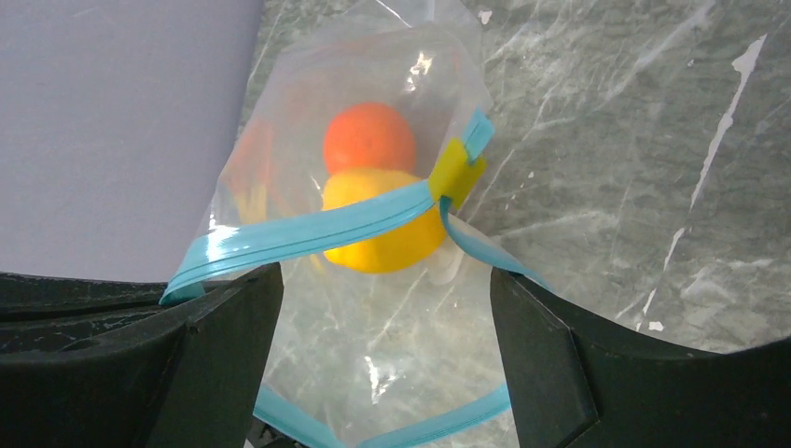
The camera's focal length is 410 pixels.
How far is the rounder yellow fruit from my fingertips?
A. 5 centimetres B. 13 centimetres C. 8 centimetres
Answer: B
